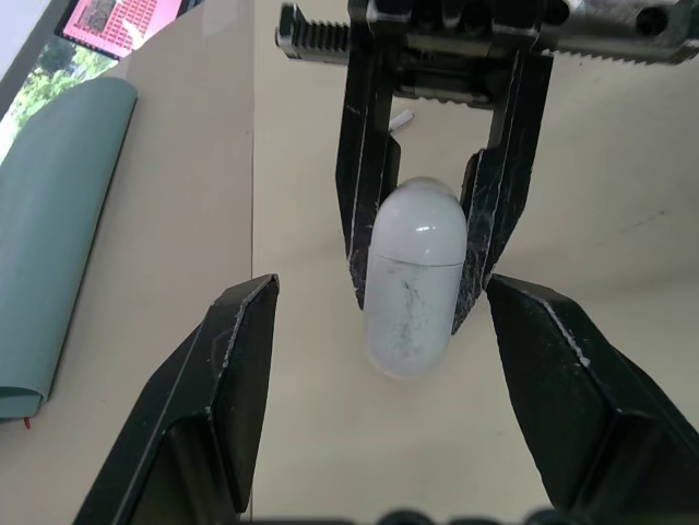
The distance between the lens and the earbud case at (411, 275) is 0.095m.
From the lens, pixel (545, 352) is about 0.073m away.
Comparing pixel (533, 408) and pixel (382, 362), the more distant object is pixel (382, 362).
